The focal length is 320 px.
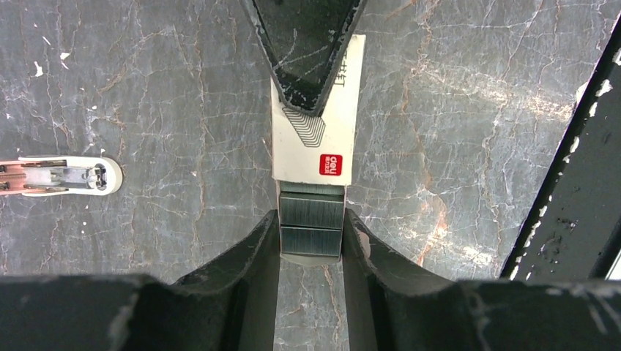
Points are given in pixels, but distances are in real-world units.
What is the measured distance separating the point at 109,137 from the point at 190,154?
6.5cm

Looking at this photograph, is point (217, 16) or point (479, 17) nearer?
point (479, 17)

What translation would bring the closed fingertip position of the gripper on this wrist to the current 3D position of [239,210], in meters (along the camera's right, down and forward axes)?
(-0.050, 0.005, 0.070)

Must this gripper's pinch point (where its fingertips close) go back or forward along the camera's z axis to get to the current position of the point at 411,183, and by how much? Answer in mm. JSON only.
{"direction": "forward", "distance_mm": 48}

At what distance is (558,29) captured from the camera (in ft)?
0.565

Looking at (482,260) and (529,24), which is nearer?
(529,24)

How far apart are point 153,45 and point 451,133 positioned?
203 millimetres

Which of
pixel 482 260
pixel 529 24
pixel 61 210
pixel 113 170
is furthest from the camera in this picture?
pixel 61 210

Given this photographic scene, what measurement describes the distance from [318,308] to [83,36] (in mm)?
252

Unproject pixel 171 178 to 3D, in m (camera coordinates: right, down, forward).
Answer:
(-0.102, 0.002, 0.225)

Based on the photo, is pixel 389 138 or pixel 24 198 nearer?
pixel 389 138

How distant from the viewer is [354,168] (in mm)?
202

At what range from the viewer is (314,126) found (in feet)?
0.373

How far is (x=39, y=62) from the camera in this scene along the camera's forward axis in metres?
0.230

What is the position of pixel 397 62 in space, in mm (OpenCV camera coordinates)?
(49, -68, 189)

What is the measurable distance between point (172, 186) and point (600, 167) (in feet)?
0.879

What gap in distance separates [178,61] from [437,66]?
167mm

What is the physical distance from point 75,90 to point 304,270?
0.211 metres

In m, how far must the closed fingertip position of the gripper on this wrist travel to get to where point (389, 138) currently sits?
0.079

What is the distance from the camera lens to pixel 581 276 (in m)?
0.187

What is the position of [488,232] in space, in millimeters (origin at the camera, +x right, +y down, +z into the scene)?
(106, 34, 193)

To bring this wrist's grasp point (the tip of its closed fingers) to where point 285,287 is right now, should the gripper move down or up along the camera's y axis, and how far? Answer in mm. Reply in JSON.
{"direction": "down", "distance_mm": 59}

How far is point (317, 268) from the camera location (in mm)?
215

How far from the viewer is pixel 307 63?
0.320 ft

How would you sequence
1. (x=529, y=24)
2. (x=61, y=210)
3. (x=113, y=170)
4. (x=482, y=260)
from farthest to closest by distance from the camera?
1. (x=61, y=210)
2. (x=113, y=170)
3. (x=482, y=260)
4. (x=529, y=24)

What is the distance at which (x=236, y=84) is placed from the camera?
0.680ft

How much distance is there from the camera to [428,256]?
0.201 metres
